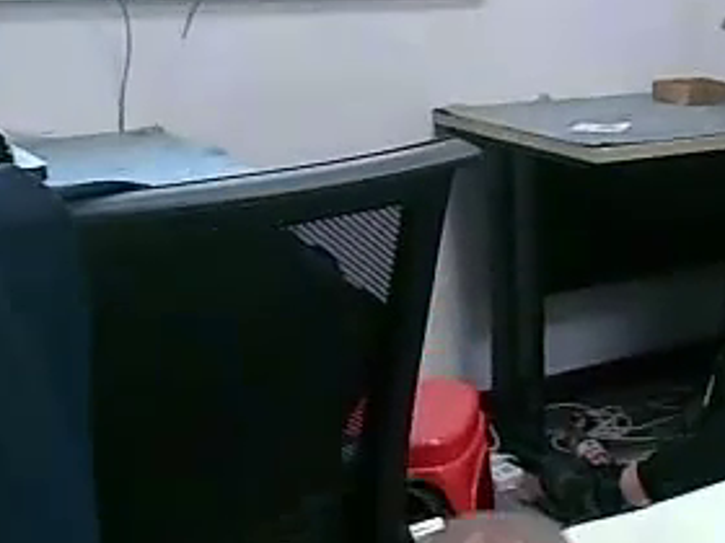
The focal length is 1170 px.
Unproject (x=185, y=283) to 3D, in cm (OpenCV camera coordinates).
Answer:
(-8.9, 0.7, 61.8)

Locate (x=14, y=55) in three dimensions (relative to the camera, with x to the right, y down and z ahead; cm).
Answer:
(-62.8, -38.9, 234.7)

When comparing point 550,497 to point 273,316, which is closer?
point 273,316

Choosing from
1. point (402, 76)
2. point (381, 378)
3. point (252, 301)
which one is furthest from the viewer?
point (402, 76)

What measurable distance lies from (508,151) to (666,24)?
629mm

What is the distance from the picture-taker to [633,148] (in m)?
2.243

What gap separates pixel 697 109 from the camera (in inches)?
105.52

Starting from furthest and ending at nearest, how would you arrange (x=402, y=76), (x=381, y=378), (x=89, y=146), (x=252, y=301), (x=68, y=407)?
1. (x=402, y=76)
2. (x=89, y=146)
3. (x=381, y=378)
4. (x=252, y=301)
5. (x=68, y=407)

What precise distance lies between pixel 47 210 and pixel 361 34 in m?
2.128

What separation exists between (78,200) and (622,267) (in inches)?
97.66

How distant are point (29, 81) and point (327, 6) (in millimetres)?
613

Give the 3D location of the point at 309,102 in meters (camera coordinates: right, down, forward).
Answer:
(-0.107, -0.357, 2.587)

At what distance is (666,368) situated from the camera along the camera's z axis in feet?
10.478

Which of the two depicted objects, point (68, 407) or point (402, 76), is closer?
point (68, 407)

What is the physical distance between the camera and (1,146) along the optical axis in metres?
1.265

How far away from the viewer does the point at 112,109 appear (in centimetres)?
242.9

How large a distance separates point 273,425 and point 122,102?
1795 millimetres

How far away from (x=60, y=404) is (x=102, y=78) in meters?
1.955

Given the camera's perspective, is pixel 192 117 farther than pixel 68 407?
Yes

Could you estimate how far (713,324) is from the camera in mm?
3249

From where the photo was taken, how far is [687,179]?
9.617 feet

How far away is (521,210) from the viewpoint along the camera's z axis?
264.8 centimetres

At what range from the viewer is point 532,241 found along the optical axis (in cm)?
266.5
